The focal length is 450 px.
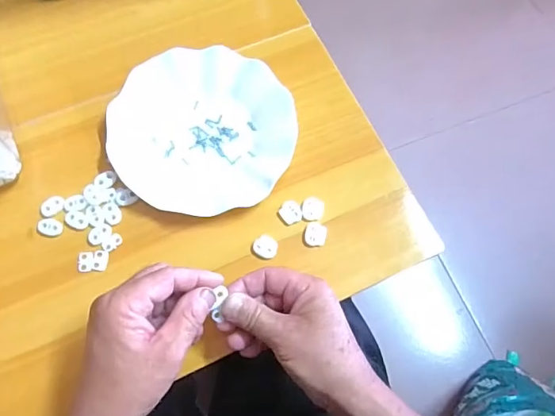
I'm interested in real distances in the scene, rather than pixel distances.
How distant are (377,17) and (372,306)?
920mm

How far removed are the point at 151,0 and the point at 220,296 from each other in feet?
1.231

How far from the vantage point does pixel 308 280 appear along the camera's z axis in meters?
0.358

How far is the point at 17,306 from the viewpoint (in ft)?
1.328

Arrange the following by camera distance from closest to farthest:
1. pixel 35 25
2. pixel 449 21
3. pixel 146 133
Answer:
pixel 146 133 → pixel 35 25 → pixel 449 21

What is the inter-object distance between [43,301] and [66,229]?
69mm

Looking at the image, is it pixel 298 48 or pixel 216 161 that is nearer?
pixel 216 161

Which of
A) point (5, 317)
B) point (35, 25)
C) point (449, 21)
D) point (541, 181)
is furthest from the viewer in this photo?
point (449, 21)

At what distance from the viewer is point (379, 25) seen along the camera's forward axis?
4.508ft

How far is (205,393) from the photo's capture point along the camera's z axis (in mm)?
508

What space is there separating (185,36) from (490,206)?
970 millimetres

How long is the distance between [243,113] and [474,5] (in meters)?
1.078

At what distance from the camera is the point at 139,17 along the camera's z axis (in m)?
0.524

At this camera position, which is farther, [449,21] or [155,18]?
[449,21]

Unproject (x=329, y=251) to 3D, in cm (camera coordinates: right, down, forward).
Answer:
(5.0, 4.2, 43.7)

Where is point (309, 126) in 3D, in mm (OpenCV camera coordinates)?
(34, -85, 473)

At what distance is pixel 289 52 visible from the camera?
0.502 metres

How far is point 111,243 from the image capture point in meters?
0.426

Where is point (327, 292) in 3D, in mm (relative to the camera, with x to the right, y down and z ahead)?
(40, 67, 357)

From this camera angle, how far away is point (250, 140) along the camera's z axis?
0.468 m

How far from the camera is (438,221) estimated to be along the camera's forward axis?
126.4 centimetres

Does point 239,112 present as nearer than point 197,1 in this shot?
Yes
